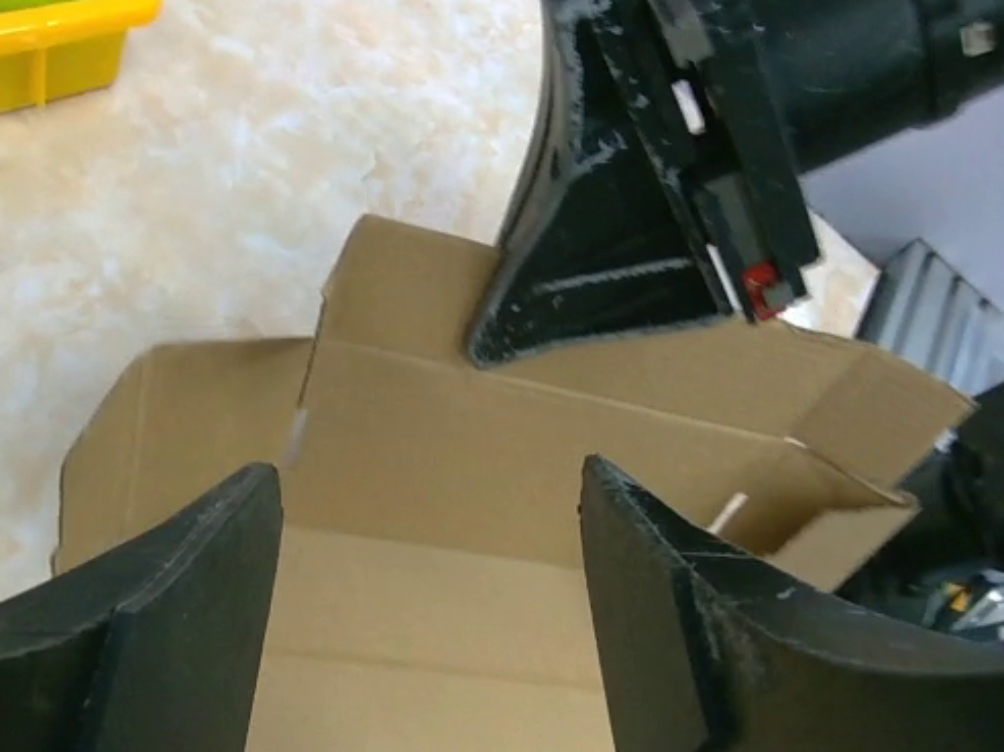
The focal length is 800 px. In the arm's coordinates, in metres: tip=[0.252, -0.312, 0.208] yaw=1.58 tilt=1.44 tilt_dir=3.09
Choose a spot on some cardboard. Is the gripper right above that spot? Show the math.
Cardboard: pixel (432, 728)
Going straight down, the gripper lands at: (239, 677)
Offset right in the image ~ 0.080 m
Offset up in the image ~ -0.013 m
Image right, in the arm's axes = (cos(yaw), sin(yaw)) = (cos(1.58), sin(1.58)) = (-0.009, 1.000)
Image up, in the arm's axes = (-sin(yaw), cos(yaw)) = (-1.000, -0.009)
Move = offset right * image right + offset up * image up = 0.080 * (-0.009, 1.000) + (-0.013) * (-1.000, -0.009) = (0.012, 0.080) m
Target = tip + move = (0.252, -0.312) + (0.012, 0.080) = (0.264, -0.232) m
Distance to move = sqrt(0.012**2 + 0.080**2) = 0.081 m
Lined up (within 0.02 m)? 0.081 >= 0.02, so no
